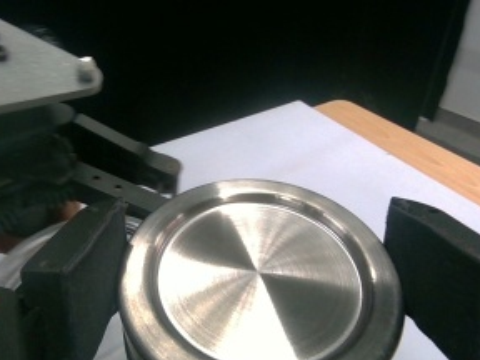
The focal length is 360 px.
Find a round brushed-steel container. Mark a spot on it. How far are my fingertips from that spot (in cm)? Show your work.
Where the fingertips would meet: pixel (251, 227), depth ≈ 11.2 cm
Round brushed-steel container: pixel (260, 300), depth ≈ 8.0 cm
Ahead = object depth − fingertip depth = 8.0 − 11.2 = -3.2 cm
Right of the fingertips ≈ 0.0 cm
Down from the fingertips ≈ 1.4 cm
Straight-line distance = √(ahead² + right² + down²) = √((-3.2)² + 0.0² + 1.4²) = 3.5 cm
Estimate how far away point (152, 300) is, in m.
0.08
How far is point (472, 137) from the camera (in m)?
1.61
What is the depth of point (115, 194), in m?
0.15
